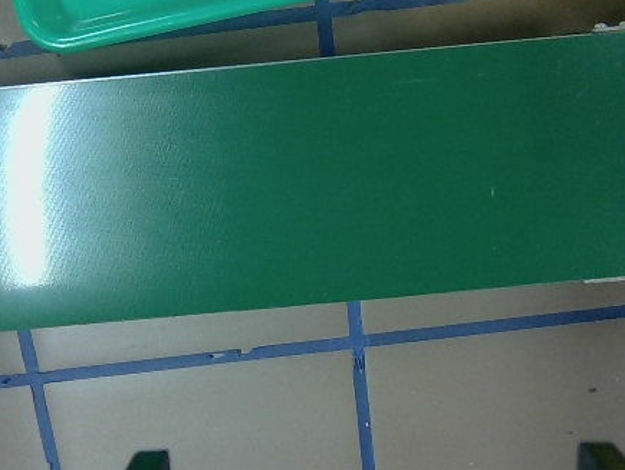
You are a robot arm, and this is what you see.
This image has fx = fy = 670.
Check whether the distance from the camera to the spot at pixel (117, 154) is below 80 cm. Yes
How far apart are the spot at pixel (278, 69) and the spot at pixel (131, 436) in real space, point to point? (Unit: cm) About 30.9 cm
The spot at pixel (131, 436) — depth? (Unit: cm) About 52.1 cm
What distance is the spot at pixel (278, 69) from the camera at? (Unit: cm) About 38.8 cm
The spot at pixel (186, 203) is how far from the camera? (Unit: cm) About 40.5 cm
In terms of depth, which comes first from the camera: the spot at pixel (493, 388) or the spot at pixel (414, 236)? The spot at pixel (414, 236)
